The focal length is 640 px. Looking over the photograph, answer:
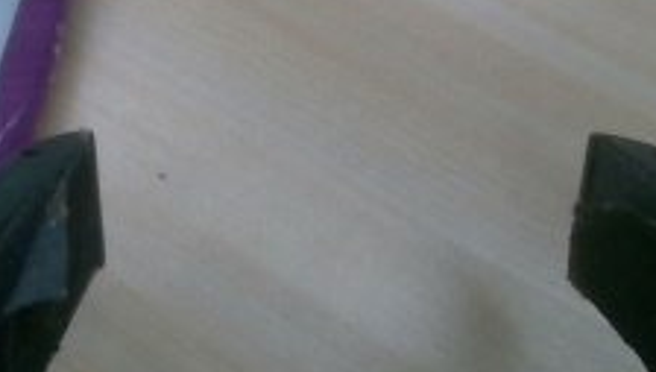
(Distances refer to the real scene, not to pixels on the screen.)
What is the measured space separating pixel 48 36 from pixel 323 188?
6.5cm

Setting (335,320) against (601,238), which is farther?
(335,320)

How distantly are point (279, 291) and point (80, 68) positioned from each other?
0.066 metres

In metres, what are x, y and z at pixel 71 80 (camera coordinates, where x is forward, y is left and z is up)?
(0.134, 0.056, 0.023)

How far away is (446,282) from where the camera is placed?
0.129m

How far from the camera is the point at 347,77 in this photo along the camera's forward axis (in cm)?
14.3

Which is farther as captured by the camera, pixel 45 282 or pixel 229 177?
pixel 229 177

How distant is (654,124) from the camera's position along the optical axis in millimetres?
148

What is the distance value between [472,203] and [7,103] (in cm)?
9.5

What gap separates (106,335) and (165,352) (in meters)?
0.011

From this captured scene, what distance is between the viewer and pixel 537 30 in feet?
0.506

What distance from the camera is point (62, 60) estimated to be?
0.447 feet

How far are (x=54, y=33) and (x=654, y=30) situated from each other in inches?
5.51

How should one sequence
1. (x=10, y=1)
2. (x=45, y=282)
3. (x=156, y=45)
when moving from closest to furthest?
(x=45, y=282) < (x=10, y=1) < (x=156, y=45)

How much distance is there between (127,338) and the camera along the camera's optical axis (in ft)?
0.385

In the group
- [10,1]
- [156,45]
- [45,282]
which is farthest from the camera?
[156,45]

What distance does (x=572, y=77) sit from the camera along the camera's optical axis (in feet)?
0.493

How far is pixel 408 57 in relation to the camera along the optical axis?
0.482 ft

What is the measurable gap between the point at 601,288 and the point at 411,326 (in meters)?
0.042

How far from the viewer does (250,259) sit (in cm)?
12.6

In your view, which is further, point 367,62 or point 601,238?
point 367,62

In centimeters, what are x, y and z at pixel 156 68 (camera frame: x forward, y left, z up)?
(13.8, 3.8, 2.6)

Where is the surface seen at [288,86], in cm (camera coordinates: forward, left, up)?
(14.1, 0.9, 2.2)
